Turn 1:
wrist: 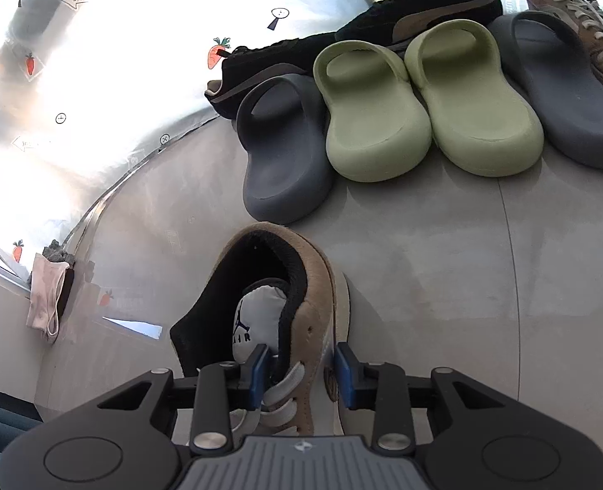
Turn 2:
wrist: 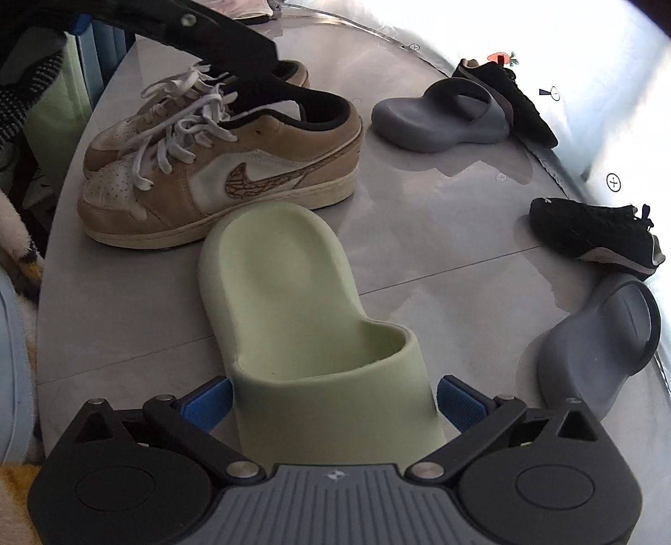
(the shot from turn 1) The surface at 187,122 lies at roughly 61.9 cm from the camera.
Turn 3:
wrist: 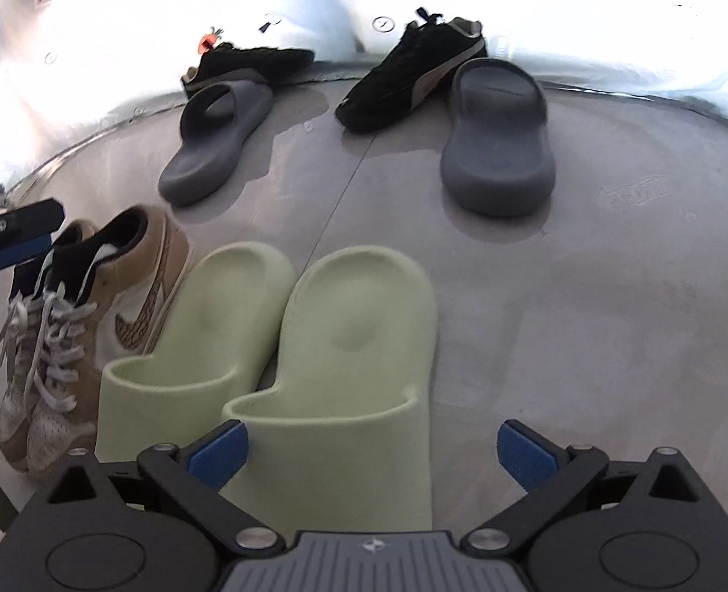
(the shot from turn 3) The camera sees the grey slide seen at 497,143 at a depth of 28.8 cm.
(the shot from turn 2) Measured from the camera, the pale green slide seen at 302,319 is 15.8 cm away.
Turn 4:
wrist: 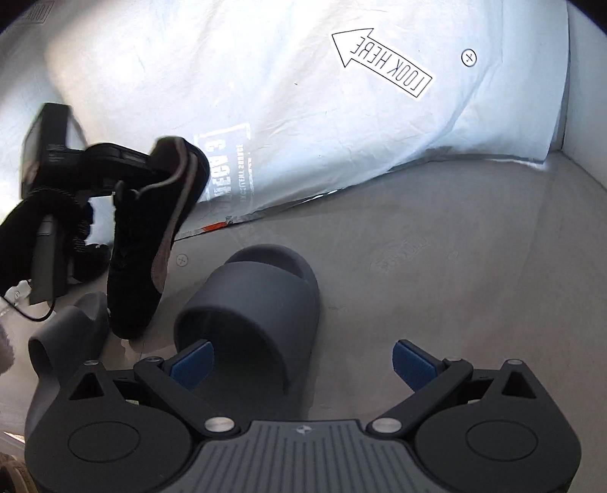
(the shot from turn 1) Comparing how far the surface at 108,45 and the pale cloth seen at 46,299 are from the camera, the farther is the pale cloth seen at 46,299.
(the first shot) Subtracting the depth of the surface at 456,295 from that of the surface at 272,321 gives -4.6 cm.
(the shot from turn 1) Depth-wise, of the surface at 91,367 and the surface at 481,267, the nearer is the surface at 481,267.
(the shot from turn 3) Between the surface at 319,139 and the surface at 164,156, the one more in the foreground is the surface at 319,139.
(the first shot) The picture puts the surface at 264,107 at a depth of 35.3 cm.
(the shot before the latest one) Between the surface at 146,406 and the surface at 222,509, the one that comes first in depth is the surface at 222,509.
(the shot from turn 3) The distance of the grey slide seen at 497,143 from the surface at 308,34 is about 43.0 cm.
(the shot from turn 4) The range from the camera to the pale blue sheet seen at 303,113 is 33.5 cm.
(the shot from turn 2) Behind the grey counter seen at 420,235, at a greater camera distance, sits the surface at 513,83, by 12.5 cm.
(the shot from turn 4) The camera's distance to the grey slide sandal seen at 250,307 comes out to 18.9 cm.
